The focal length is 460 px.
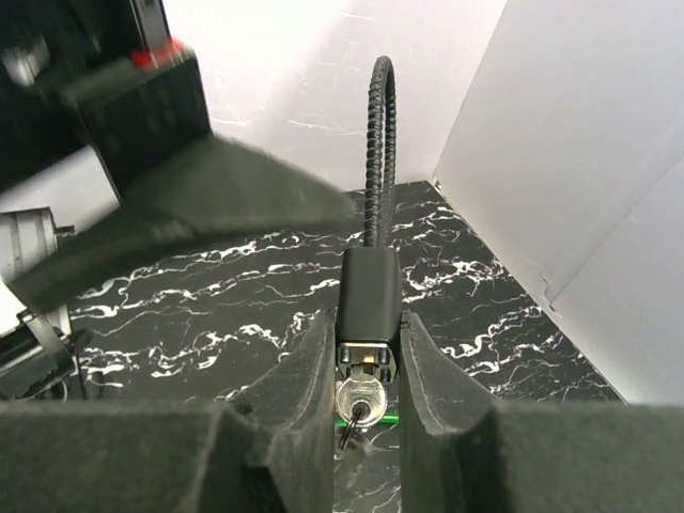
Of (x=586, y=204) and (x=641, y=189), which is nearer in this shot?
(x=641, y=189)

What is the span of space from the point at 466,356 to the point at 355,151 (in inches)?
17.34

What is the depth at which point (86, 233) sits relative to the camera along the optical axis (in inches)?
6.68

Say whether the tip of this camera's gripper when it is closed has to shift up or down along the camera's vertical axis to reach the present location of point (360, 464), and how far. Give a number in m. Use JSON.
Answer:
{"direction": "down", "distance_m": 0.229}

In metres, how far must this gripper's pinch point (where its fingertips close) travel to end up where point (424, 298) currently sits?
0.635

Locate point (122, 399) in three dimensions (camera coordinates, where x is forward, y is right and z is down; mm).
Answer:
(549, -252, 165)

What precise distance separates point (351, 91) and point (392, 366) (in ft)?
2.436

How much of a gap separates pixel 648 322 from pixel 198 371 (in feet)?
2.150

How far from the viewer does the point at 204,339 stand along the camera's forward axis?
0.630m

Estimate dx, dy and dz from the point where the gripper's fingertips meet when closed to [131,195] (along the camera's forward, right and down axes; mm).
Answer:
(31, -88, -44)

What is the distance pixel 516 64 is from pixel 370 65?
10.22 inches

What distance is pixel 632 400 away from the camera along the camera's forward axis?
2.319ft

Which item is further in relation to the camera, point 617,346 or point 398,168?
point 398,168

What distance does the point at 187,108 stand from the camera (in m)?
0.187

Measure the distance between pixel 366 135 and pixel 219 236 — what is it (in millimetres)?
751

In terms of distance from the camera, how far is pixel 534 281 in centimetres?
84.1

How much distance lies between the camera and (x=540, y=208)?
806mm

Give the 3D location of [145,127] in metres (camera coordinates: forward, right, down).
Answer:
(0.176, -0.072, -0.047)

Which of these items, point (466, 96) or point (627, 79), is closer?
point (627, 79)

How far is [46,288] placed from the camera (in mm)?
161

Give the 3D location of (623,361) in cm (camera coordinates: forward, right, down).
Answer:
(71.9, 46.0, 17.2)

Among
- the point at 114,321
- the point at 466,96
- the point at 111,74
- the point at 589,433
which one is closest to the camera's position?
the point at 589,433

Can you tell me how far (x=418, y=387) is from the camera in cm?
8.4

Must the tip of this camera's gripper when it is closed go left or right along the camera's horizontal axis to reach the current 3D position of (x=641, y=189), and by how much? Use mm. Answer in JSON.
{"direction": "right", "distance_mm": 430}

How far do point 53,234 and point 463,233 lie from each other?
69.7 cm

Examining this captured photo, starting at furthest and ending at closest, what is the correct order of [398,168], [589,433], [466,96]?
[398,168] > [466,96] > [589,433]

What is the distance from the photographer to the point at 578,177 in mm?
729
